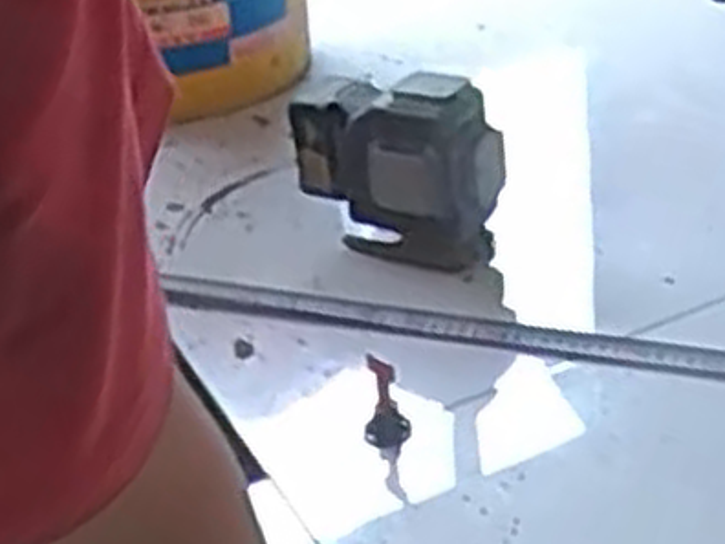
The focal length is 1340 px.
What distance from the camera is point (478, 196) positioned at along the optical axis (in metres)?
0.97

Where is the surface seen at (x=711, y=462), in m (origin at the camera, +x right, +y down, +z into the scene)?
(0.206, 0.113, 0.782)

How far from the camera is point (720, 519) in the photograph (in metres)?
0.74

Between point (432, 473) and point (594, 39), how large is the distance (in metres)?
0.96

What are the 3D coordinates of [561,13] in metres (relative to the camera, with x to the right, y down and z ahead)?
(0.258, -0.335, 1.706)

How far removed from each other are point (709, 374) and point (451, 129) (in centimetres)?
25.6

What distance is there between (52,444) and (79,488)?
1.9cm

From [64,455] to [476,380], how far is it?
589 mm

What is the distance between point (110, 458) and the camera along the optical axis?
31.3 centimetres

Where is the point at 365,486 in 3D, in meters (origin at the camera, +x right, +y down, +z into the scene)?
(0.003, 0.137, 0.875)

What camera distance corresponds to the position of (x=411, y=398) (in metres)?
0.87

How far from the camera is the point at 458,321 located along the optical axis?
946mm

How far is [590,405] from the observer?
836 millimetres

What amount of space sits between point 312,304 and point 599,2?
840 mm

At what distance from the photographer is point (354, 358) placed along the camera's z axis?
0.93 m

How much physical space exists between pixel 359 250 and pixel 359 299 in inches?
3.20

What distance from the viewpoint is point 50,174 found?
0.859 feet

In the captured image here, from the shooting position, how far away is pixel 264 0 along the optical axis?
1.31m
